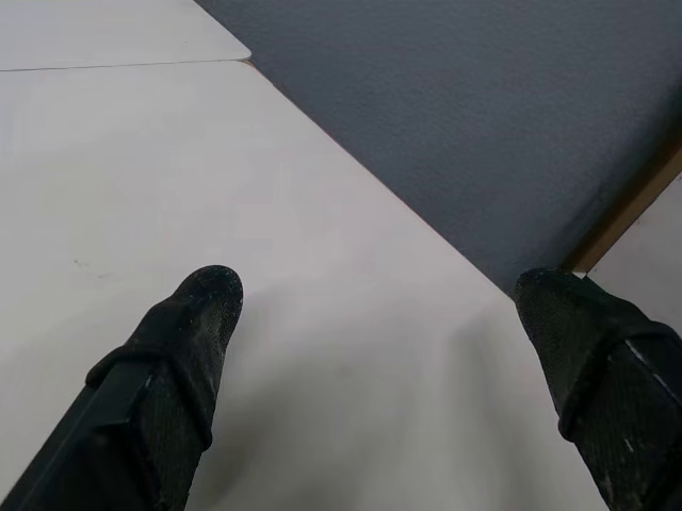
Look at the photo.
how far apart point x=402, y=208 and point x=364, y=357
Answer in centimeters.
8.7

I need to know which of point x=642, y=412 and point x=415, y=371 is farther from the camera.
point x=415, y=371

So how far away from us is point x=386, y=207 in this picture? Answer in centimeters.
18.8

Tell me whether point x=364, y=357 is closer to the camera than point x=627, y=339.
no

For the log: distance between point x=415, y=371 and point x=386, y=207? Answer in centimeters.
8.4

Give the depth of point x=353, y=400 relative to the camera. Answer in centimeters.
11.4

